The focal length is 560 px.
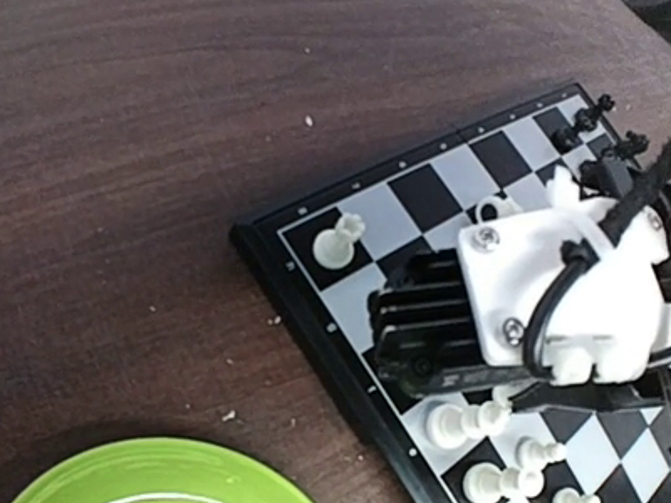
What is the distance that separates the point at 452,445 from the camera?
0.749ft

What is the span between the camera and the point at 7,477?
183 millimetres

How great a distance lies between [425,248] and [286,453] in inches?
4.54

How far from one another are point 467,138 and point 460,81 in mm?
64

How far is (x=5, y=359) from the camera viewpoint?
0.202 meters

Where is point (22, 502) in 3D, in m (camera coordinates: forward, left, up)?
(0.166, 0.112, -0.087)

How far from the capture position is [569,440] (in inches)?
9.98

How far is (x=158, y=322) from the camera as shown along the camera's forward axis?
0.754ft

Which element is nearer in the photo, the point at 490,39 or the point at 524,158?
the point at 524,158

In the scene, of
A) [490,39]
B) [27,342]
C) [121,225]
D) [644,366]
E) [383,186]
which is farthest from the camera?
[490,39]

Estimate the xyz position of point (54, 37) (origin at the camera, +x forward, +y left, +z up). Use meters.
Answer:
(0.271, 0.152, 0.121)

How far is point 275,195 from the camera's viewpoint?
274mm

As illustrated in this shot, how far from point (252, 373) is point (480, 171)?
16.4 cm

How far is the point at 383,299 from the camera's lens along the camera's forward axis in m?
0.141

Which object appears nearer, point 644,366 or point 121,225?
point 644,366

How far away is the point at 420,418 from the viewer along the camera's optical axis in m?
0.233

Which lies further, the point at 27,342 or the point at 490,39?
the point at 490,39

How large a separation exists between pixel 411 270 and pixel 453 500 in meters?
0.130

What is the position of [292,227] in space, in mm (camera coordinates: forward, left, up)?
(250, 19, 11)

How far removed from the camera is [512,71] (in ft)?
1.244

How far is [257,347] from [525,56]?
30.2cm

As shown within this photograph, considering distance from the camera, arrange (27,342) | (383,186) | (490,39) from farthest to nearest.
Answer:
(490,39), (383,186), (27,342)

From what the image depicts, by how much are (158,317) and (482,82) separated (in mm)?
259
